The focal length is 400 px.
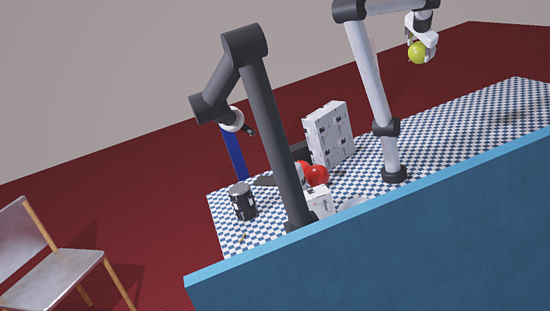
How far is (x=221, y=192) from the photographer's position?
1.54m

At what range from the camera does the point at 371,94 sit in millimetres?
1134

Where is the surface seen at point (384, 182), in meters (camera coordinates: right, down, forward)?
(0.354, 0.088, 1.299)

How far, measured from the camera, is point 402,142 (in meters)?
1.51

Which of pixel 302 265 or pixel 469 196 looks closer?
pixel 302 265

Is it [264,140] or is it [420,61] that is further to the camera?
[420,61]

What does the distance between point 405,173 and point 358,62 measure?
407mm

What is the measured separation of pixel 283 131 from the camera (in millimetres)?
845

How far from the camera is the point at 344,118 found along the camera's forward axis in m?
1.47

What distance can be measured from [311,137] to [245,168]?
1.33 metres

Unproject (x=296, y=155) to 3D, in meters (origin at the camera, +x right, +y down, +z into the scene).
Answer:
(0.078, 0.001, 1.491)

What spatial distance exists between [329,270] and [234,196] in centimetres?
80.0

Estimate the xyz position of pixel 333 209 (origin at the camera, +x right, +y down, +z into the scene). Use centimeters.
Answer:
(17.3, 16.1, 119.1)

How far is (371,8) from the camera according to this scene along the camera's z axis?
3.308ft

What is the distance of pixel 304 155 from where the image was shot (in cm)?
150.2

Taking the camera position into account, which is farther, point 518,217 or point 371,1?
point 371,1

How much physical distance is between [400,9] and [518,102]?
0.79 m

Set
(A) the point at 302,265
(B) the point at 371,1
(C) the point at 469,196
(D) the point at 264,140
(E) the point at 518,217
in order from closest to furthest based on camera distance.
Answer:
(A) the point at 302,265 < (C) the point at 469,196 < (E) the point at 518,217 < (D) the point at 264,140 < (B) the point at 371,1

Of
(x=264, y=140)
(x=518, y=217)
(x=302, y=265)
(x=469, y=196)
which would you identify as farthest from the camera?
(x=264, y=140)

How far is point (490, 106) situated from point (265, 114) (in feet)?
3.80

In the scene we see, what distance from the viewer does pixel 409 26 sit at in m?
1.28

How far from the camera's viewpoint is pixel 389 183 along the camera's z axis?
1279 mm

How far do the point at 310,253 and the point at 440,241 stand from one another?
7.24 inches
